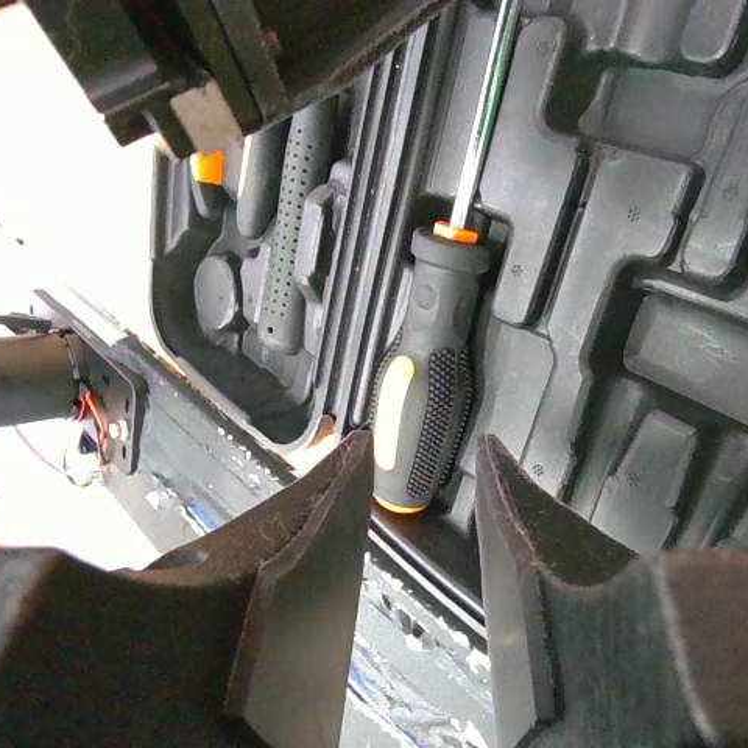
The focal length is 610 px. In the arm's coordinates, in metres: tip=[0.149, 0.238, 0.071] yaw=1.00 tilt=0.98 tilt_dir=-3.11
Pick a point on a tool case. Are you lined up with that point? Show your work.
Tool case: at (714, 195)
Where the gripper would land if lowered vertically: (513, 424)
Error right in the picture ≈ 0.056 m
Error up in the picture ≈ 0.060 m
Picture right, in the arm's axes = (cos(yaw), sin(yaw)) = (cos(1.00), sin(1.00)) = (0.540, 0.841)
Picture up, in the arm's axes = (-sin(yaw), cos(yaw)) = (-0.841, 0.540)
Move = error right × picture right + error up × picture up = 0.056 × (0.540, 0.841) + 0.060 × (-0.841, 0.540) = (-0.020, 0.079) m
Target = tip + move = (0.149, 0.238) + (-0.020, 0.079) = (0.129, 0.317) m
Distance to move = √((-0.020)² + 0.079²) = 0.081 m
Lined up (within 0.02 m)? 0.081 ≥ 0.02, so no
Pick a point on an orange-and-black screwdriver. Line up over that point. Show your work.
Orange-and-black screwdriver: at (427, 381)
Where the gripper would land if lowered vertically: (513, 424)
Error right in the picture ≈ -0.025 m
Error up in the picture ≈ 0.011 m
Picture right, in the arm's axes = (cos(yaw), sin(yaw)) = (cos(1.00), sin(1.00)) = (0.540, 0.841)
Picture up, in the arm's axes = (-sin(yaw), cos(yaw)) = (-0.841, 0.540)
Move = error right × picture right + error up × picture up = -0.025 × (0.540, 0.841) + 0.011 × (-0.841, 0.540) = (-0.023, -0.015) m
Target = tip + move = (0.149, 0.238) + (-0.023, -0.015) = (0.126, 0.223) m
Distance to move = √((-0.023)² + (-0.015)²) = 0.027 m
Lined up already (within 0.02 m)? 0.027 ≥ 0.02, so no
